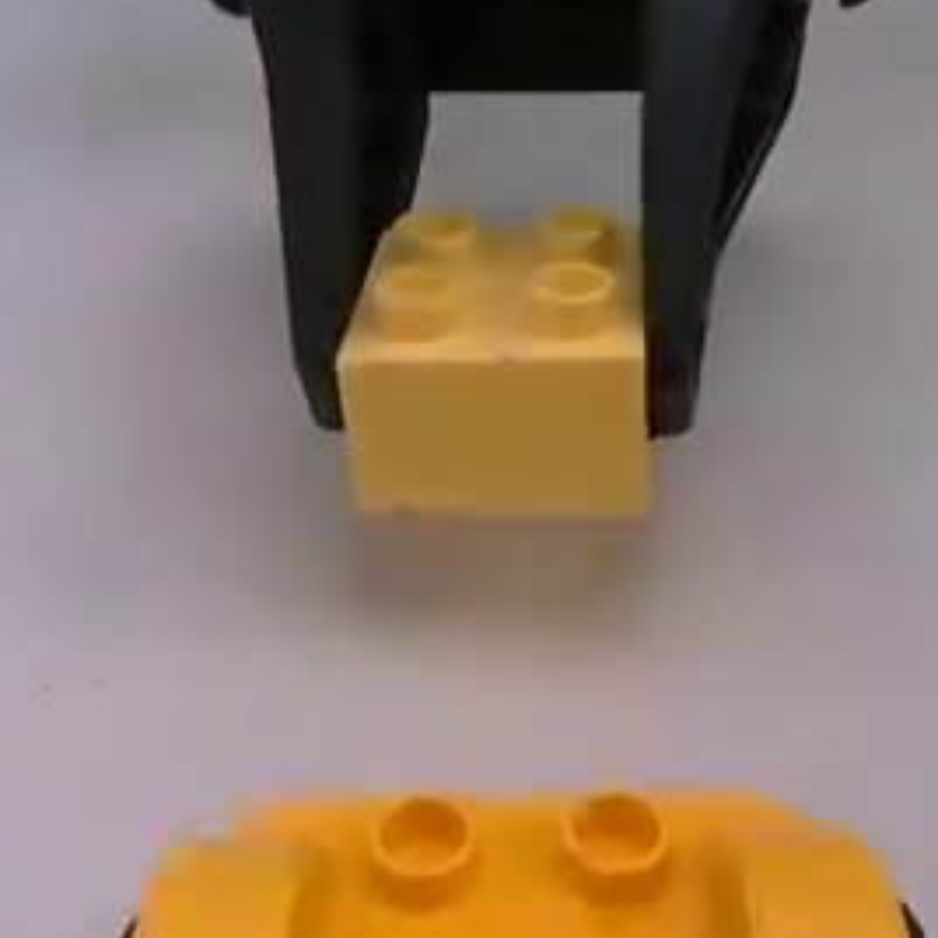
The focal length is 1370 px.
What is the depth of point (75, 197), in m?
0.26
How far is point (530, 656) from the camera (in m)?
0.17
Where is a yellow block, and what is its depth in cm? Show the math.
Pixel: (488, 355)
Edge pixels: (341, 369), (642, 362)
Apparent size = sqrt((642 - 341)^2 + (369 - 362)^2) = 301 px
Real size ≈ 3.1 cm
Distance from the camera = focal length * real size / apparent size = 1370 * 3.1 / 301 = 14.1 cm
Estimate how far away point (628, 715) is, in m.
0.16
